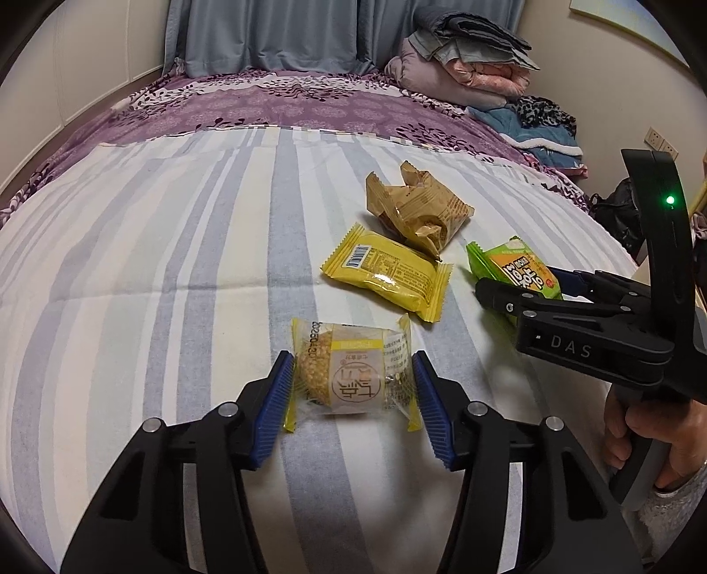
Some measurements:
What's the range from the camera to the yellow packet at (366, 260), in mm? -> Approximately 167 millimetres
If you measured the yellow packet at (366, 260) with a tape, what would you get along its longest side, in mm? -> Approximately 74 millimetres
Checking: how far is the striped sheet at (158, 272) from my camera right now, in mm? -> Approximately 147 millimetres
